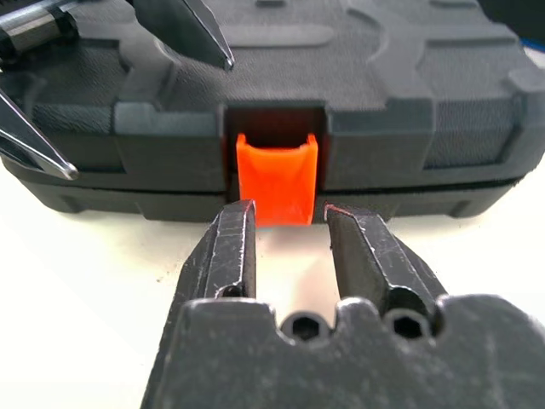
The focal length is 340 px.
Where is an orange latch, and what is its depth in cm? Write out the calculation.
Pixel: (276, 177)
Edges: (238, 180), (317, 180)
Size in pixels = 317 - 238 = 79 px
Actual size: about 2.5 cm
Depth = focal length * actual size / size in pixels = 340 * 2.5 / 79 = 10.8 cm
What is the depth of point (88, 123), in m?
0.111
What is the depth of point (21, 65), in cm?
12.6
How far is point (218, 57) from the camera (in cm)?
11.7
